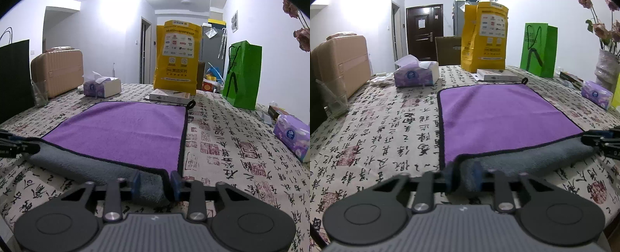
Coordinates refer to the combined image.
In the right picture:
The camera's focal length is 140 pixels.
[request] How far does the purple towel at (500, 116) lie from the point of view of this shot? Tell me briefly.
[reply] From where the picture was taken, the purple towel at (500, 116) is about 27.2 centimeters away.
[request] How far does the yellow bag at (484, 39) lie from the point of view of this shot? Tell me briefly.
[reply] From where the picture was taken, the yellow bag at (484, 39) is about 47.4 centimeters away.
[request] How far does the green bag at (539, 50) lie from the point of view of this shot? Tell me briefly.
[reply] From where the picture was taken, the green bag at (539, 50) is about 54.1 centimeters away.
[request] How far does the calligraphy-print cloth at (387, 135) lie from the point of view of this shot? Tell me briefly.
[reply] From where the picture was taken, the calligraphy-print cloth at (387, 135) is about 23.1 centimeters away.
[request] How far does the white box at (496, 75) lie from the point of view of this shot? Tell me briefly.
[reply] From where the picture was taken, the white box at (496, 75) is about 46.2 centimeters away.
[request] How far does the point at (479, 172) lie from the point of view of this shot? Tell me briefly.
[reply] From where the picture was taken, the point at (479, 172) is about 10.0 centimeters away.
